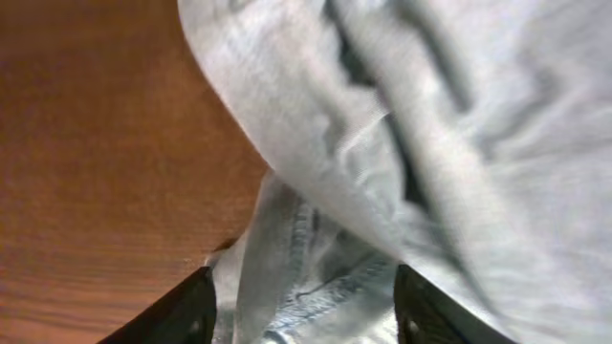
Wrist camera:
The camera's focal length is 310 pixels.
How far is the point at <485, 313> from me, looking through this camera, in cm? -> It's about 11.0 cm away.
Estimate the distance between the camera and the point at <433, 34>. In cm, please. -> Close to 11.4 cm.
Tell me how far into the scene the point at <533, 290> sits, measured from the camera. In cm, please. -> It's 10.9 cm away.
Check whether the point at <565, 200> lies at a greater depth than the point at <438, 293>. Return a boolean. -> true
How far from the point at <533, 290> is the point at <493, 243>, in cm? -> About 2.3 cm.
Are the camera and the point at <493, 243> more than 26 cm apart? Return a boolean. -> false
